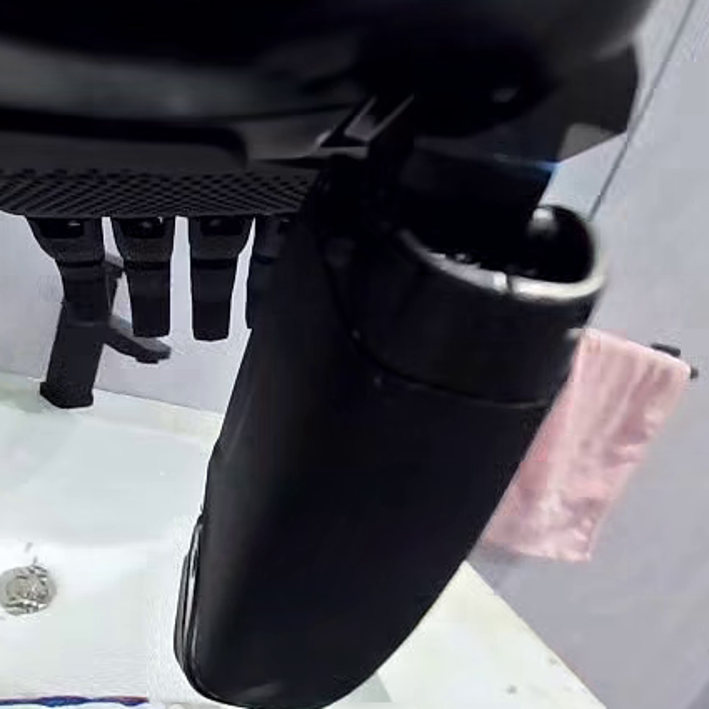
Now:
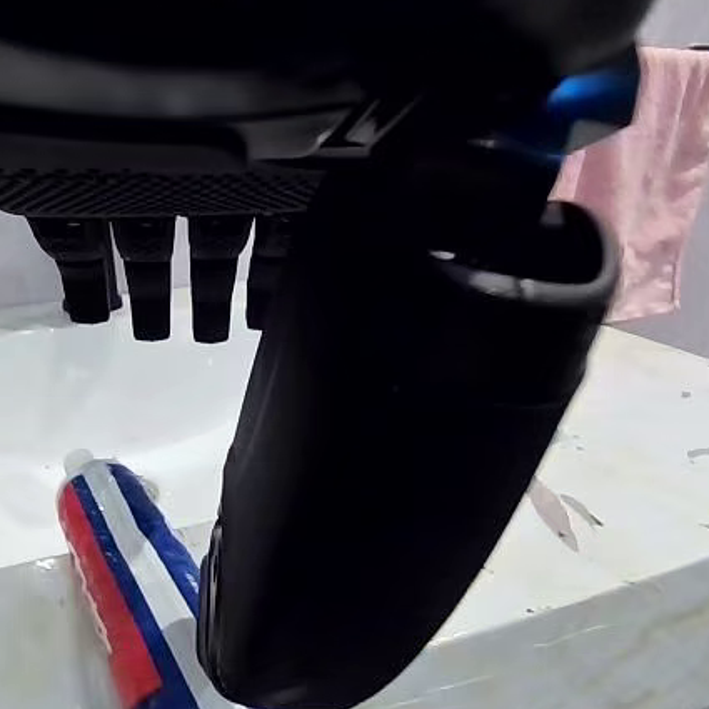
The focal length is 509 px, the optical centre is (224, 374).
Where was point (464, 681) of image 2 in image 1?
out of view
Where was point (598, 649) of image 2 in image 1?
out of view
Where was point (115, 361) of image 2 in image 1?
[65, 456]
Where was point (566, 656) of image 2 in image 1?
out of view
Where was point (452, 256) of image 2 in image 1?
on the gripper
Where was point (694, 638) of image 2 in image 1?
out of view
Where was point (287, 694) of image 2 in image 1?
on the gripper
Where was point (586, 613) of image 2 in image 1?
out of view
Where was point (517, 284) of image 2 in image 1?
on the gripper
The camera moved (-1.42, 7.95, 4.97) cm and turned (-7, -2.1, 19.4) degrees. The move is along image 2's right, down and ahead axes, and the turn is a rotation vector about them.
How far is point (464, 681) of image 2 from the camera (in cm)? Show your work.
Match in image 1: out of view, so can't triangulate
Depth ≈ 16.0 cm
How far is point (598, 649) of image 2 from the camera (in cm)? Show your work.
Match in image 1: out of view, so can't triangulate
Depth ≈ 17.6 cm
